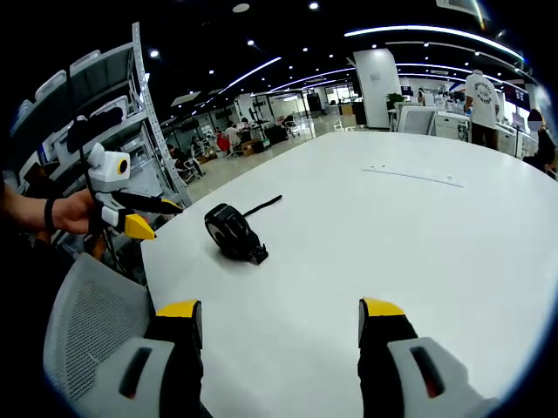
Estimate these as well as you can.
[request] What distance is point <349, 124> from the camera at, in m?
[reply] about 4.801 m
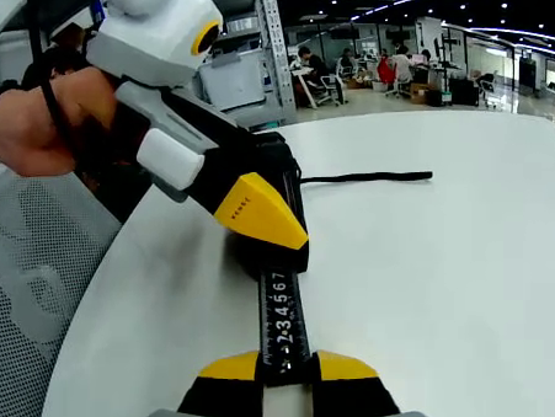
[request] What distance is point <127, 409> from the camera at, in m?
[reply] about 0.101 m
